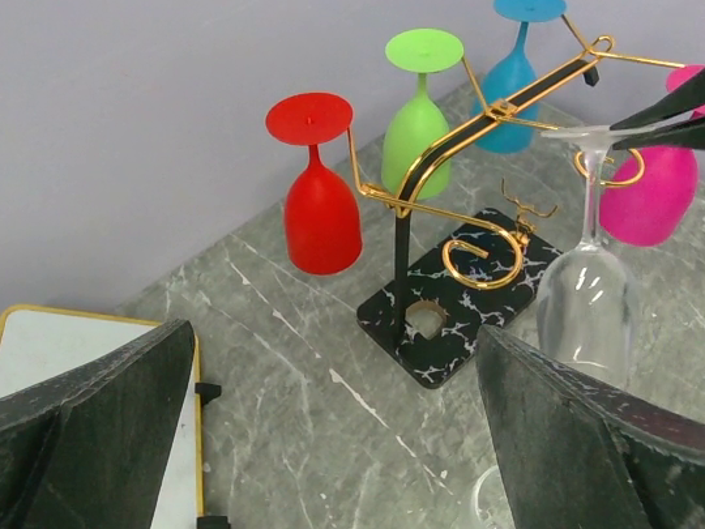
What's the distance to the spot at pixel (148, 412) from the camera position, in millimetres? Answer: 112 millimetres
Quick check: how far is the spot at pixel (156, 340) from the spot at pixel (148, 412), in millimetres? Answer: 18 millimetres
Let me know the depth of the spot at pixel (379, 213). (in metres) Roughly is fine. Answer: 0.77 metres
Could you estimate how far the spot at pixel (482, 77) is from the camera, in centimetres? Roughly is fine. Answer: 97 centimetres
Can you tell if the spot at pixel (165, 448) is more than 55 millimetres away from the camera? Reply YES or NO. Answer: YES
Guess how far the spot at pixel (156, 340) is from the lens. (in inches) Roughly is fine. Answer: 5 inches
